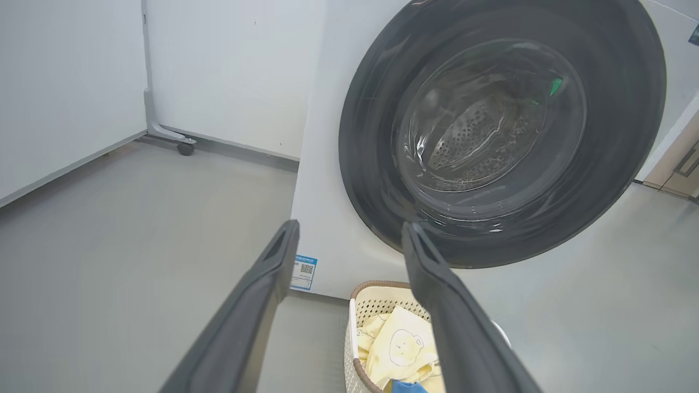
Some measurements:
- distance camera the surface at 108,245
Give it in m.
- 0.62m
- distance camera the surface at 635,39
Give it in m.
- 0.32m
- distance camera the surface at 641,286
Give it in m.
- 1.01m
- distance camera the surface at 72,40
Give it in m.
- 0.64m
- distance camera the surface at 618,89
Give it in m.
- 0.36m
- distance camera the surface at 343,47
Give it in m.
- 0.37m
